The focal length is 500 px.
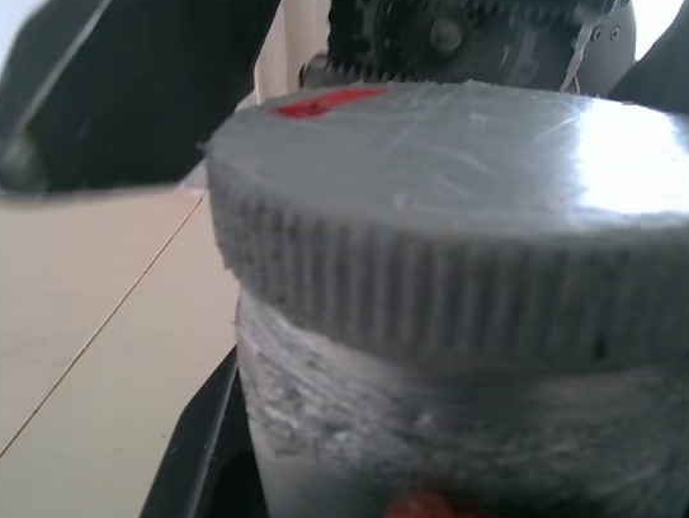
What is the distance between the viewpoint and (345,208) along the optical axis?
0.049 m

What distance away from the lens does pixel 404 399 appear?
0.054 meters

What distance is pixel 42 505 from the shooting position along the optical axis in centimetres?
27.5

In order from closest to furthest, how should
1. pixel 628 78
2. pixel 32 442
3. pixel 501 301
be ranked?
pixel 501 301
pixel 628 78
pixel 32 442

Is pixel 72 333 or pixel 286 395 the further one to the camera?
pixel 72 333

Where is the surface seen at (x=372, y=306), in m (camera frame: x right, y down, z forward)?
(0.003, 0.005, 0.050)

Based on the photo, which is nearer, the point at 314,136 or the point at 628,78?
the point at 314,136

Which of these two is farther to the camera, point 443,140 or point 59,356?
point 59,356

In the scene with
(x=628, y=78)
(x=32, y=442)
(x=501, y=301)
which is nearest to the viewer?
(x=501, y=301)

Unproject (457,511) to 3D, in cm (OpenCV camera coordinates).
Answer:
(1.3, 2.9, 5.6)

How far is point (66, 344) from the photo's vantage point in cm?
41.5

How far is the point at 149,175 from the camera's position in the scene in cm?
6.7

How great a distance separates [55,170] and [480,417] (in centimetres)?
5.2

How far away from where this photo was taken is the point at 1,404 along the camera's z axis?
1.157 ft

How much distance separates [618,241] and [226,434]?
0.052 m

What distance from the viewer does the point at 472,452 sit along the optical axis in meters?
0.055

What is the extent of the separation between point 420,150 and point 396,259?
0.063 ft

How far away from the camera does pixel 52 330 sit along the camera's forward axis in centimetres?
43.5

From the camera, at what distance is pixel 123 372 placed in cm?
38.1

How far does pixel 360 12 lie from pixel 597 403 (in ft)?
0.268

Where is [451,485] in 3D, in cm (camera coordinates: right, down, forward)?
(1.2, 2.6, 5.6)

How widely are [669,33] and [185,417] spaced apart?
0.099 m
